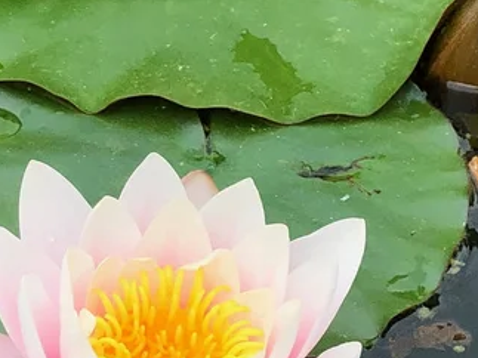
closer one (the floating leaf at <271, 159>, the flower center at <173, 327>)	the flower center
